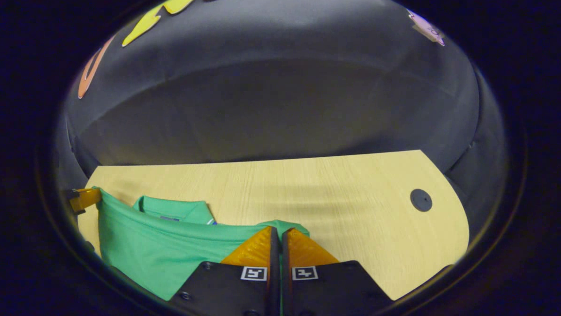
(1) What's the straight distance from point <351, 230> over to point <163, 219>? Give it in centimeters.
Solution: About 25.3cm.
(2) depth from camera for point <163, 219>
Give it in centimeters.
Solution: That's 14.6cm.
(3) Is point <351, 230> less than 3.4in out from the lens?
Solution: no
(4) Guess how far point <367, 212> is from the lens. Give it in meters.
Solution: Point <367, 212> sits about 0.170m away.
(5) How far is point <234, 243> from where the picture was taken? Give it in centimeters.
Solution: I'd say 14.1cm.
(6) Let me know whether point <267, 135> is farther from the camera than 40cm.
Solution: no
